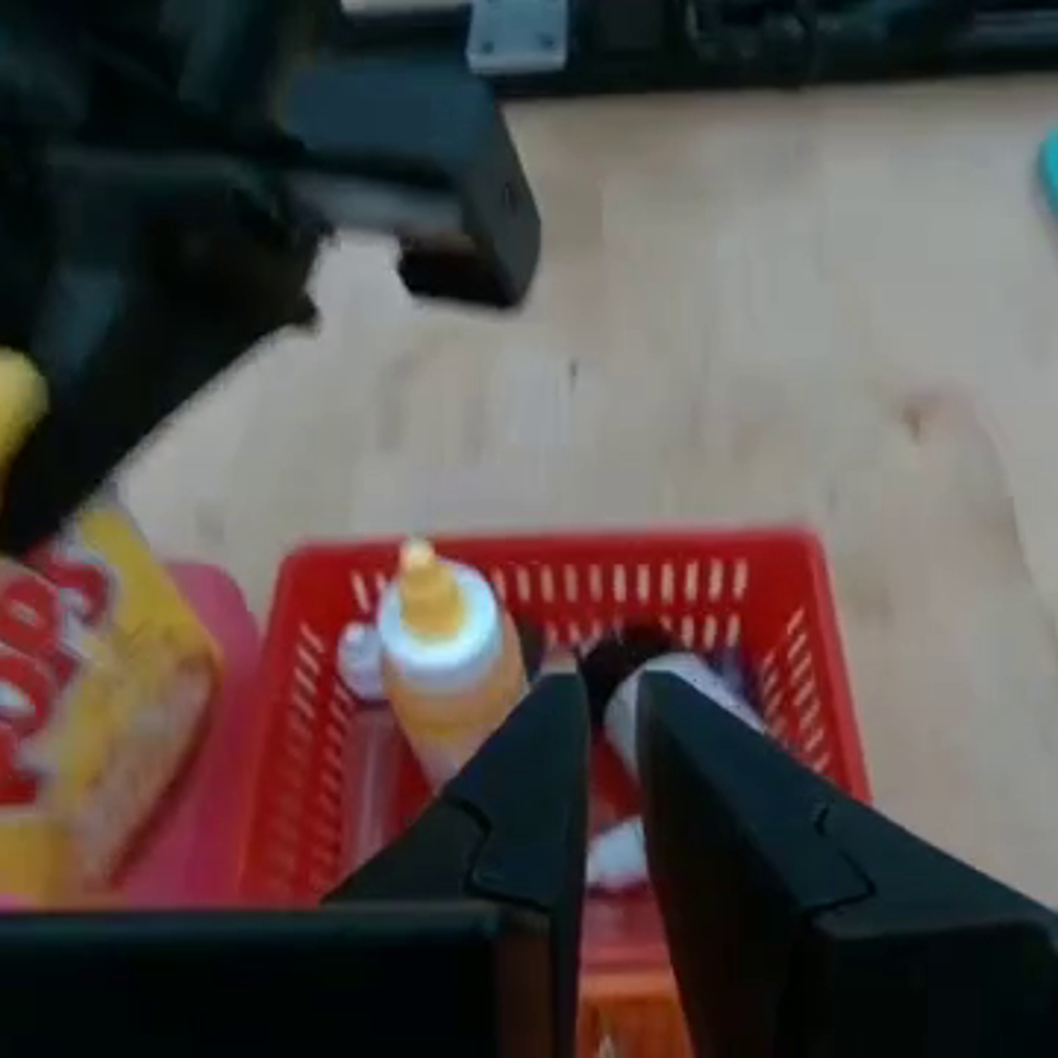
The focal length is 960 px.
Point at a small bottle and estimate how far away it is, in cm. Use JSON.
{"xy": [442, 627], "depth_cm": 20.0}
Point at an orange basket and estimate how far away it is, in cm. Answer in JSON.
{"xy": [730, 589], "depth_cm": 27.5}
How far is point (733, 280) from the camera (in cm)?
39.9
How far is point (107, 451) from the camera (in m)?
0.185
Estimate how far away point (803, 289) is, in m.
0.393
